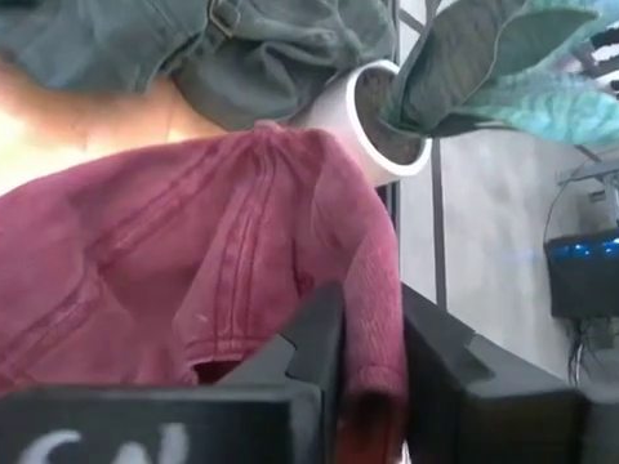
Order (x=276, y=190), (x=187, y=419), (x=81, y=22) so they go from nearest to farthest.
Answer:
1. (x=187, y=419)
2. (x=276, y=190)
3. (x=81, y=22)

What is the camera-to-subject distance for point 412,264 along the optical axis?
1604mm

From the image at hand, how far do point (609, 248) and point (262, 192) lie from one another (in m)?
2.520

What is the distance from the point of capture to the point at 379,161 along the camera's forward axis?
12.10 inches

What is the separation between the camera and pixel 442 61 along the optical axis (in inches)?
9.41

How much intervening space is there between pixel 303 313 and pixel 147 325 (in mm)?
66

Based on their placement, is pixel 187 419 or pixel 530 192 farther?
pixel 530 192

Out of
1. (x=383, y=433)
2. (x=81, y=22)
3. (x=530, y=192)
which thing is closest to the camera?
(x=383, y=433)

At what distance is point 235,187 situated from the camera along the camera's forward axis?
0.402ft

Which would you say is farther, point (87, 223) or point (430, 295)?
point (430, 295)

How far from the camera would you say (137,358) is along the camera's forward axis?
125 millimetres

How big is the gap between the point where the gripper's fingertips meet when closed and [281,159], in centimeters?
4.5

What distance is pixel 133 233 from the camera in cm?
12.2

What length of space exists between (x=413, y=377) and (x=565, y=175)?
3.156 m

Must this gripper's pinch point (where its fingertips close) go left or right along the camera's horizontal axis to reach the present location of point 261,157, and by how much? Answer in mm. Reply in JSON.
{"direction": "left", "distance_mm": 26}

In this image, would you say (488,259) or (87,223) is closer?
(87,223)

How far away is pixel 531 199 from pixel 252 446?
266.2cm

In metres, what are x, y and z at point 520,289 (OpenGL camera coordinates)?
(1.073, -0.291, -2.109)

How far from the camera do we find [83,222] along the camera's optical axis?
122 millimetres

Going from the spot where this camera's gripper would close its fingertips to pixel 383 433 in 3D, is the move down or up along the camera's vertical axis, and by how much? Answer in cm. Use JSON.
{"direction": "down", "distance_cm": 1.9}

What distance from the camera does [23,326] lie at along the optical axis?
11.5cm

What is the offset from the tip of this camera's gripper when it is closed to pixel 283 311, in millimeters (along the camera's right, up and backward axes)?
(-19, -4, -5)

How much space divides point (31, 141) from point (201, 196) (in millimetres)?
174

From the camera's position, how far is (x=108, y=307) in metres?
0.123

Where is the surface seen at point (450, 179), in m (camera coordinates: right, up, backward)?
(0.634, 0.235, -1.867)

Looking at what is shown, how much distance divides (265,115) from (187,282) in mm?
197

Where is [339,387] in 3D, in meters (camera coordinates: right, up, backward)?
(0.005, -0.028, -0.075)
